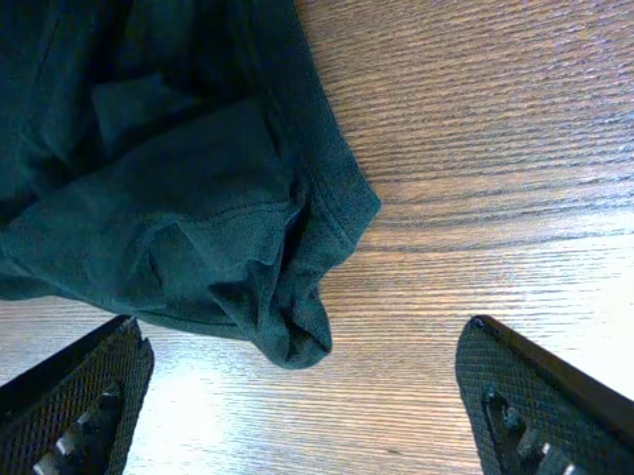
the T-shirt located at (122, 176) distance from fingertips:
5.5 inches.
